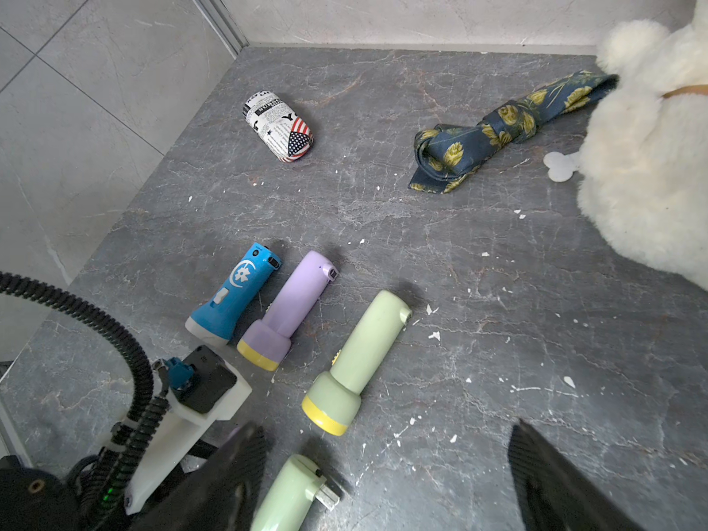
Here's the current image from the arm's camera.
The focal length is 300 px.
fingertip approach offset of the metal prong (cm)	8.0
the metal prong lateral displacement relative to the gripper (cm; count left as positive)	5.6
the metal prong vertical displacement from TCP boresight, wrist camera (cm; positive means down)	18.3
